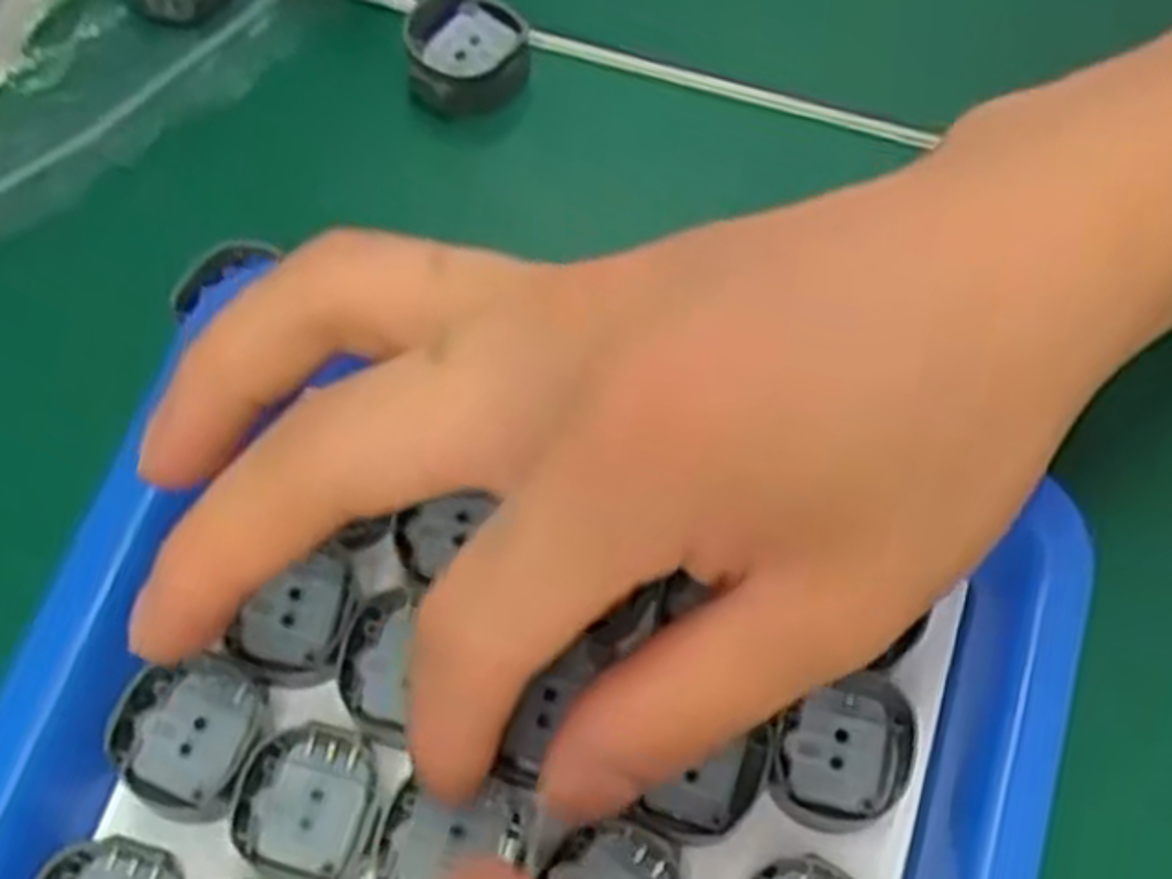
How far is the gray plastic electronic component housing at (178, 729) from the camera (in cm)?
23.9
